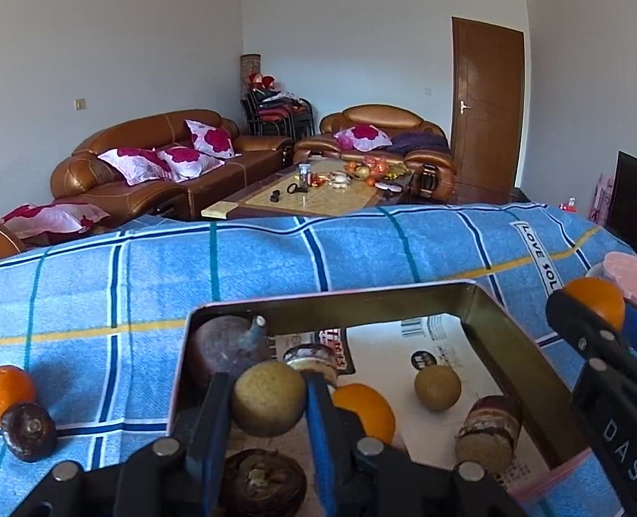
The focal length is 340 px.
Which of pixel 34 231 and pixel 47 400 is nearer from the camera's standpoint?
pixel 47 400

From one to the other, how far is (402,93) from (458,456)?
421.8 cm

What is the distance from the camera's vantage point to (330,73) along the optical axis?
3756 mm

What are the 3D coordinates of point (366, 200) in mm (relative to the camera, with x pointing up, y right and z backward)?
(276, 230, -1579)

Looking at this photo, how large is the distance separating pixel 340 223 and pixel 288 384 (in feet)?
0.643

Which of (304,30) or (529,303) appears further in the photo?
(304,30)

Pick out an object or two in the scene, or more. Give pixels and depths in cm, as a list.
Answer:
- small orange (4, 400): 12.5 cm
- dark round fruit (28, 430): 11.8 cm
- pink tin (520, 362): 18.0 cm
- small brownish-yellow fruit (267, 405): 9.6 cm
- table (146, 274): 22.9 cm
- dark wrinkled fruit (262, 480): 11.6 cm

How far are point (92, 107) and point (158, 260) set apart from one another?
269.3 cm

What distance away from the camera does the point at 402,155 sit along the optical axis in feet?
10.180

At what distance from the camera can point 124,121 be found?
7.750 feet

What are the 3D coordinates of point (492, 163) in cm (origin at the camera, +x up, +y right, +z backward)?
(123.8, 222.5, -375.7)

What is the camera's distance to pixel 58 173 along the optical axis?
178.1 cm

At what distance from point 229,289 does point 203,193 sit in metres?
1.998

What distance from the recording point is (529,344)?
170 mm

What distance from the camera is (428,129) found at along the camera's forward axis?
338.1cm

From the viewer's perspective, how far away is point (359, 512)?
0.059 metres

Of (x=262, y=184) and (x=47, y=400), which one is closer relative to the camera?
(x=47, y=400)

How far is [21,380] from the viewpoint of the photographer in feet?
0.470
